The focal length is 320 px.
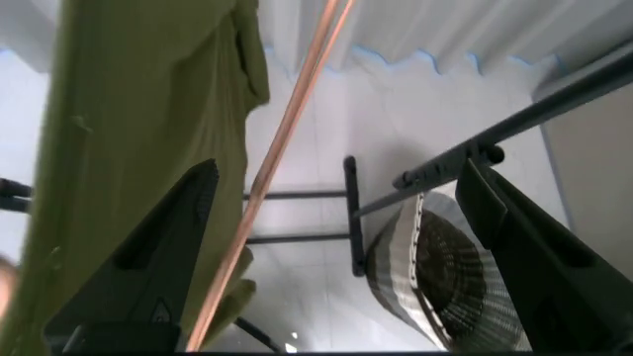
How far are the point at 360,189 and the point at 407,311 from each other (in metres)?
0.473

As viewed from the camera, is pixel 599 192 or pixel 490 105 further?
pixel 490 105

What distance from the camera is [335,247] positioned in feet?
3.485

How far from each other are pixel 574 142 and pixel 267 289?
1.222 m

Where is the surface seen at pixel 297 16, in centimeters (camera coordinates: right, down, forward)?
(-4.6, -44.7, 87.7)

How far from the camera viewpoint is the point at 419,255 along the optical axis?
107.8cm

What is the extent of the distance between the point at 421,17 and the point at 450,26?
159mm

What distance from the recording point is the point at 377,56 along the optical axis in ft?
4.007

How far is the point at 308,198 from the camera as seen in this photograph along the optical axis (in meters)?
1.082

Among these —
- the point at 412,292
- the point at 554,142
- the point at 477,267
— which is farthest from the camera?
the point at 554,142

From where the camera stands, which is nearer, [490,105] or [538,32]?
[538,32]

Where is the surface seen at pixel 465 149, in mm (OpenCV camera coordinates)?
(201, -37, 422)

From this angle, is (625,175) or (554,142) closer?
(625,175)

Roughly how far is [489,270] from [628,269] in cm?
53.3

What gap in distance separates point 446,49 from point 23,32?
136.5 cm

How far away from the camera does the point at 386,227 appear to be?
929mm

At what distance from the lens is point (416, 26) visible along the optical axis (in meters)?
1.021

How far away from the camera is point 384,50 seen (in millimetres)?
1181

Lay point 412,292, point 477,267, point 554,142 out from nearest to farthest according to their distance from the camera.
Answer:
point 412,292
point 477,267
point 554,142

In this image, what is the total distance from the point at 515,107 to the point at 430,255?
72.7 cm

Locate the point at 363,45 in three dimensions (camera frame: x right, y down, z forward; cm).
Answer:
(18.6, -49.4, 118.9)

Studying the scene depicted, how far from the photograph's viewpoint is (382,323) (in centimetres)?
103.2

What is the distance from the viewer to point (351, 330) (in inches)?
40.04
